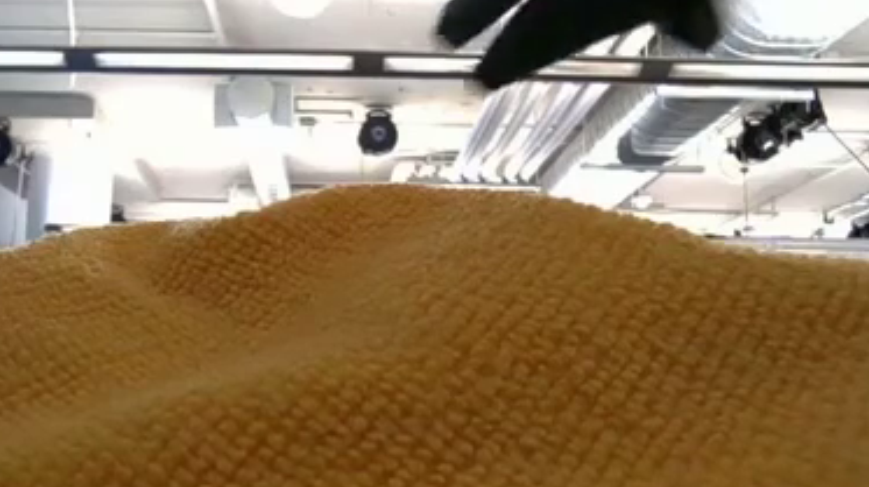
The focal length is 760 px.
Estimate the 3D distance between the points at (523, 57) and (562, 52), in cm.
1.6
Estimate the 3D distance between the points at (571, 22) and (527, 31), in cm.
1.7
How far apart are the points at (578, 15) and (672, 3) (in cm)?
7.3
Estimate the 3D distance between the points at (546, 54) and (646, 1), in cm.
4.0
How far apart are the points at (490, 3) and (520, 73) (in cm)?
4.4
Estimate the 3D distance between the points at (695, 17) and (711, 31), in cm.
1.9
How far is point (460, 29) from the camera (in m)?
0.279
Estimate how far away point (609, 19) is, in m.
0.294
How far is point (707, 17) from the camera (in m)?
0.316
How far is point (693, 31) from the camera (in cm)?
31.8
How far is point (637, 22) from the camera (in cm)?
30.0
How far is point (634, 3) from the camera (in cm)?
29.0
